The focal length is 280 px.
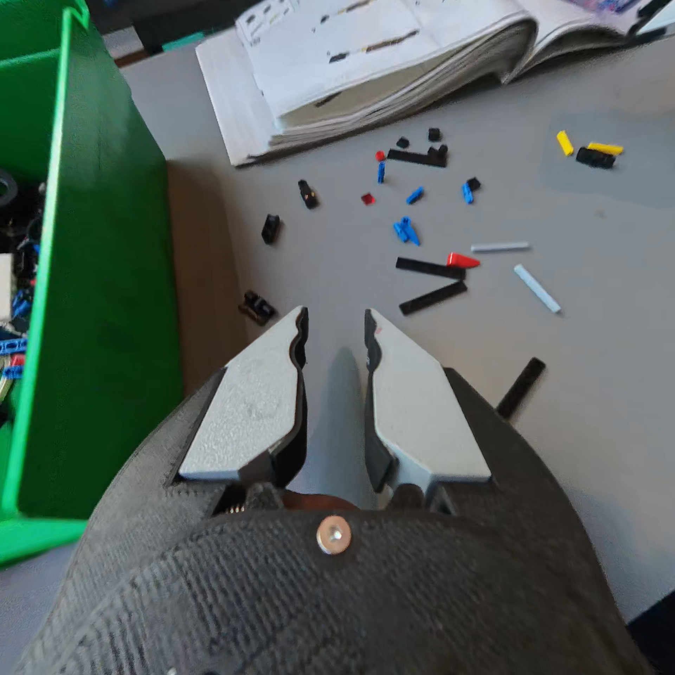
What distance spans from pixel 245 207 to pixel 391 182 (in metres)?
0.121

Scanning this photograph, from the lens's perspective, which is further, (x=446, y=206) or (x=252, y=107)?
(x=252, y=107)

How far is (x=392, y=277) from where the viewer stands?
0.203 m

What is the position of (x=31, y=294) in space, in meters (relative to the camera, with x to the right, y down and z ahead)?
(-0.220, -0.031, 0.204)

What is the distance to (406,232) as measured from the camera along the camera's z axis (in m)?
0.211

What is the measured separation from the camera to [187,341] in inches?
7.70

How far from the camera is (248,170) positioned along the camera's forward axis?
246 millimetres

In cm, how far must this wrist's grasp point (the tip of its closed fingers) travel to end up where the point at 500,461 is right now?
10.4

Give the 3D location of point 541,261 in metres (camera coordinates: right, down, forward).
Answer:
(0.144, -0.053, 0.200)

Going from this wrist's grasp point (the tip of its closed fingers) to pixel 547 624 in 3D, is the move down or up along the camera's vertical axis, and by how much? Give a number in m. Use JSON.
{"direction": "down", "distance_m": 0.056}

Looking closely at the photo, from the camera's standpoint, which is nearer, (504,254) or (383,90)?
(504,254)

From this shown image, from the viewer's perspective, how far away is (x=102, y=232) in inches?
5.28

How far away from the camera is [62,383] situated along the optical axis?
92mm

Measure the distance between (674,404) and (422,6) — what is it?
352 mm

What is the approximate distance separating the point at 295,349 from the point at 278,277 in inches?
4.66

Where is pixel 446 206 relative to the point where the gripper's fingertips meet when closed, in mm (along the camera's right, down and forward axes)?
(85, -87, 68)

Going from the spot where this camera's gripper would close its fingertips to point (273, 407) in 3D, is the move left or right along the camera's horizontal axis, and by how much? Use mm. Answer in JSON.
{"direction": "left", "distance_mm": 18}

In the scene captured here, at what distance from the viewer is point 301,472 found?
6.47 inches

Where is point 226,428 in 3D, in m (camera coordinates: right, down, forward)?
(-0.029, 0.024, 0.073)

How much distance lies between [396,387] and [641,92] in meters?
0.375

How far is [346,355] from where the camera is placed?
18.6 cm

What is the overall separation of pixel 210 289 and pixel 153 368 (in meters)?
0.077

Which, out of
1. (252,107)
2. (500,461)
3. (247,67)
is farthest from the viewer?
(247,67)

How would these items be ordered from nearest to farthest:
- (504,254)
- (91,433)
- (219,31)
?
1. (91,433)
2. (504,254)
3. (219,31)

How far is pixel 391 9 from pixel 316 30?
2.78 inches

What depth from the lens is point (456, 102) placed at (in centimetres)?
25.8

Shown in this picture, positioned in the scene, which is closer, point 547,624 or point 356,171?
point 547,624
